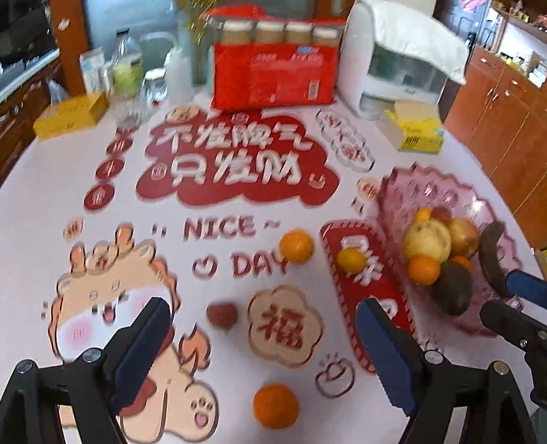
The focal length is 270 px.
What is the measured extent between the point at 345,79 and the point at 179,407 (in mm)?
689

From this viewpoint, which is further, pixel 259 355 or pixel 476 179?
pixel 476 179

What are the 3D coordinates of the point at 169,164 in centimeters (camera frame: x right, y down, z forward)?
(-17.0, -9.6, 40.5)

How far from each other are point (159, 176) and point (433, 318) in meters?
0.45

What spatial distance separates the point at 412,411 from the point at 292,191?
35.2 cm

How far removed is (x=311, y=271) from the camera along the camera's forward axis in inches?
12.28

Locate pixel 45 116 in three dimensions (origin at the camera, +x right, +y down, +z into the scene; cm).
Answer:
(-54.1, -26.2, 42.3)

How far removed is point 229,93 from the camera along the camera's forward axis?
48.3cm

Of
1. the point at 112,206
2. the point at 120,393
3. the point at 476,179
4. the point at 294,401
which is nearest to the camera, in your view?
the point at 120,393

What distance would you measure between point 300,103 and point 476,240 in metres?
0.45

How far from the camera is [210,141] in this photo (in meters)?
0.45

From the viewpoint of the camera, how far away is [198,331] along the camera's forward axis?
0.821ft

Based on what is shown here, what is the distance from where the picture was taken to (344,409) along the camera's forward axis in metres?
0.21

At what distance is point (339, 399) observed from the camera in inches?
8.63

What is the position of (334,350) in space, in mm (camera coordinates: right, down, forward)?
(66, 136, 253)

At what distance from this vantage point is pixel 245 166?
0.42m

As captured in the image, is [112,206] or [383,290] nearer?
[383,290]

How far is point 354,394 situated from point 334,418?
0.110ft

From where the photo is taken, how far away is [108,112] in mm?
513

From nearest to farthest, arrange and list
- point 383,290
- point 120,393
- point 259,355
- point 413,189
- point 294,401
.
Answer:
point 120,393
point 294,401
point 259,355
point 383,290
point 413,189

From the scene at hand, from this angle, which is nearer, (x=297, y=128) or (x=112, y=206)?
(x=112, y=206)

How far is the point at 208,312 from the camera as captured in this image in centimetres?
25.1

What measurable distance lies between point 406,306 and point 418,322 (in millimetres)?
28
